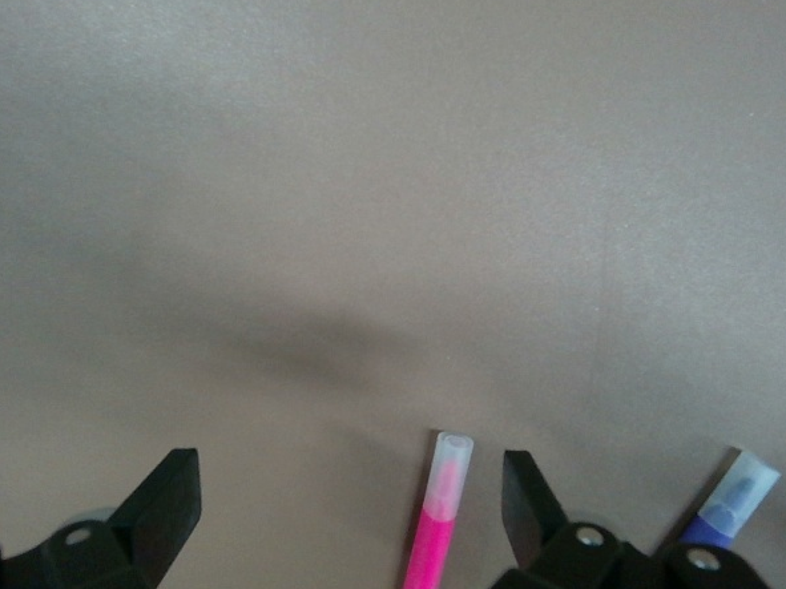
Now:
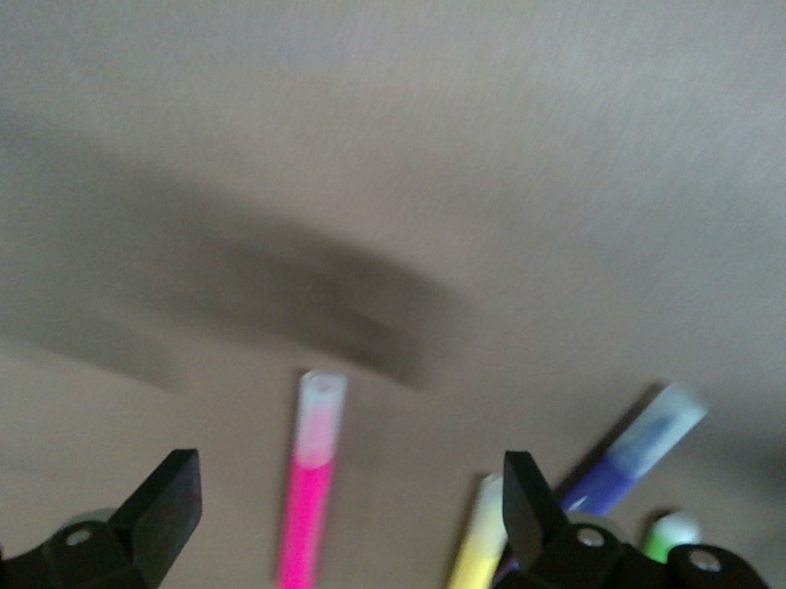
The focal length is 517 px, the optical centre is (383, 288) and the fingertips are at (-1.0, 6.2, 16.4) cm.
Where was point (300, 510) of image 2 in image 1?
[425, 563]
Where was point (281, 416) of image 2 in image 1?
[413, 474]
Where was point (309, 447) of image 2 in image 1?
[440, 501]
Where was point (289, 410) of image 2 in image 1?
[421, 470]
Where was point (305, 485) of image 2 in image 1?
[432, 539]
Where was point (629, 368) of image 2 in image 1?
[707, 432]
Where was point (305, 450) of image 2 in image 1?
[436, 503]
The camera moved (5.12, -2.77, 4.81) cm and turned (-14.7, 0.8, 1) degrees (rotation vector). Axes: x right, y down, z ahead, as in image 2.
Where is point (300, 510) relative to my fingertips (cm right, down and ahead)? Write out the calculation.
In image 1: (425, 563)
Lens distortion: small
Corrected for the turn = (425, 563) rotated by (14.7, -0.8, -1) degrees = (417, 410)
Parallax in x = 417 - 300 = 117 px
Pixels from centre = 417 - 383 = 34 px
Depth = (focal length · move right - pixels from centre · move ahead) / parallax = (517 · 5.12 - 34 · 4.81) / 117 = (2647.04 - 163.54) / 117 = 2483.5 / 117 = 21.2 cm
Right of the camera = (x - centre x) · depth / focal length = (300 - 383) · 21.2 / 517 = -3.4 cm
Down from the camera = (y - centre y) · depth / focal length = (510 - 288) · 21.2 / 517 = 9.1 cm
From the fingertips = (right, down, depth) - fingertips = (-3.4, 9.1, 21.2) - (-1.0, 6.2, 16.4) = (-2.4, 2.9, 4.8) cm
Would the fingertips close on that exact spot? no
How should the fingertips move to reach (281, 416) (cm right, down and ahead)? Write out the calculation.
In image 1: (413, 474)
Lens distortion: small
Corrected for the turn = (413, 474) rotated by (14.7, -0.8, -1) degrees = (406, 334)
Parallax in x = 406 - 281 = 125 px
Pixels from centre = 406 - 383 = 23 px
Depth = (focal length · move right - pixels from centre · move ahead) / parallax = (517 · 5.12 - 23 · 4.81) / 125 = (2647.04 - 110.63) / 125 = 2536.41 / 125 = 20.3 cm
Right of the camera = (x - centre x) · depth / focal length = (281 - 383) · 20.3 / 517 = -4.0 cm
Down from the camera = (y - centre y) · depth / focal length = (416 - 288) · 20.3 / 517 = 5.0 cm
From the fingertips = (right, down, depth) - fingertips = (-4.0, 5.0, 20.3) - (-1.0, 6.2, 16.4) = (-3.0, -1.2, 3.9) cm
Would the fingertips close on that exact spot? no
